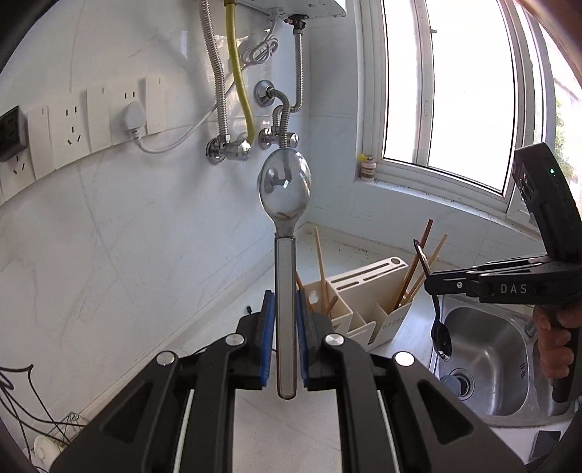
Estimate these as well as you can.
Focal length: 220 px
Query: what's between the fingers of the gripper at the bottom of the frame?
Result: a metal spoon, bowl end up
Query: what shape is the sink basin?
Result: rounded rectangle
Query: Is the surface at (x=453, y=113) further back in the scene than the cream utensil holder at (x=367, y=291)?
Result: yes
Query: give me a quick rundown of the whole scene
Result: It's a kitchen counter with a white wall on the left, hoses and pipes above, and a window on the right. A metal spoon stands upright between the near gripper's dark fingers, and a cream holder with wooden utensils sits behind it. On the right, a second black gripper has a dark utensil near a stainless steel sink.
